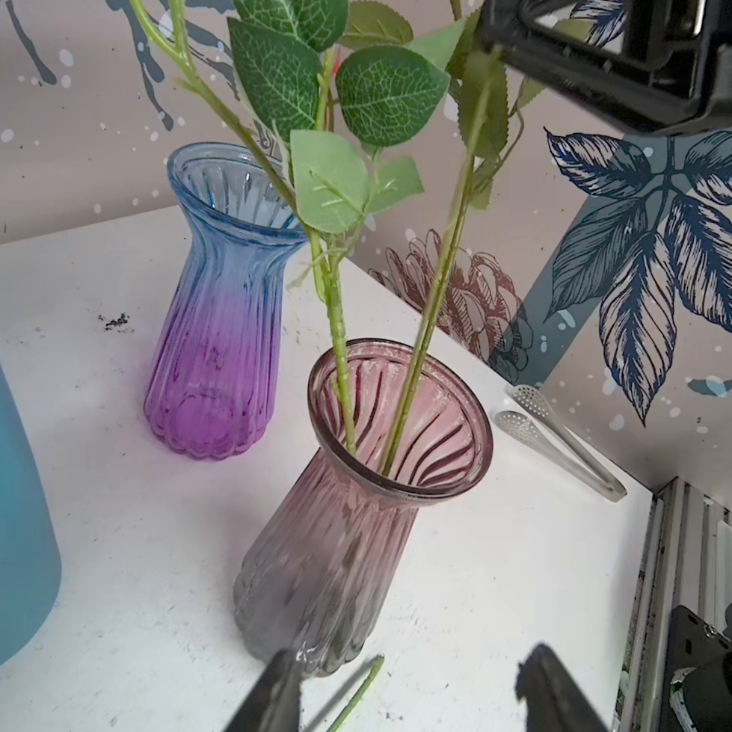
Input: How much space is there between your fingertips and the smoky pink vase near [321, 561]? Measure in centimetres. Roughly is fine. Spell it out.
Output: twenty centimetres
